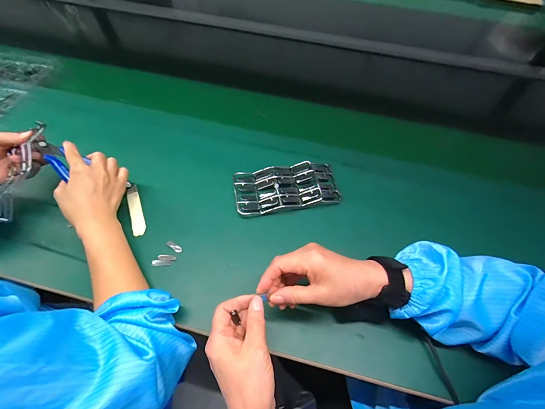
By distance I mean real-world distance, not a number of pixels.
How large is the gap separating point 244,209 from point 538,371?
39.3cm

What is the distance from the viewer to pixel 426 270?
0.33 metres

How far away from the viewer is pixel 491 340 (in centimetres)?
32.8

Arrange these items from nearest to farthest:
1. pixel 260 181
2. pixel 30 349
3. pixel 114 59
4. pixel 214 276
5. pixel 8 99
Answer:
1. pixel 30 349
2. pixel 214 276
3. pixel 260 181
4. pixel 8 99
5. pixel 114 59

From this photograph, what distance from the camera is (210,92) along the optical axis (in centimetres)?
71.2

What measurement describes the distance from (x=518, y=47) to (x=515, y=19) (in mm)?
221

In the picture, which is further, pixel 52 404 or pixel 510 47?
pixel 510 47

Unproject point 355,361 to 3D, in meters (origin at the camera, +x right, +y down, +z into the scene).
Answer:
(0.110, 0.208, 0.359)

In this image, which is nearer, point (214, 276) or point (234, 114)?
point (214, 276)

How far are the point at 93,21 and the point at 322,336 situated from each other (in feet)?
7.30

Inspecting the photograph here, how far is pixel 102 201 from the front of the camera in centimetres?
38.7

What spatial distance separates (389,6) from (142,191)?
138.6 cm

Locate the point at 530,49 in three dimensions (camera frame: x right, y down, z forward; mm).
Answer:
(1121, -672, 1176)

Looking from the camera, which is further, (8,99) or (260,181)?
(8,99)

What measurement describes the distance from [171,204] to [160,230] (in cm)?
4.9

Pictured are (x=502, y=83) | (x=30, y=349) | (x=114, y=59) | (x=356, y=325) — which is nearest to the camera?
(x=30, y=349)

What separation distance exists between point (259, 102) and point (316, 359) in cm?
59.1

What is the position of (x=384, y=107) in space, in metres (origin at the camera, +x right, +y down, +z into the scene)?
(0.503, -0.436, 1.217)

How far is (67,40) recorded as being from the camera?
1.74 m

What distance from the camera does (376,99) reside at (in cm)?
116.9

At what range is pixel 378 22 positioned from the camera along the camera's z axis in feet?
4.30

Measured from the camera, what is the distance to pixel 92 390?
244 millimetres

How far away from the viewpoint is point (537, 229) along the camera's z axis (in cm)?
52.2
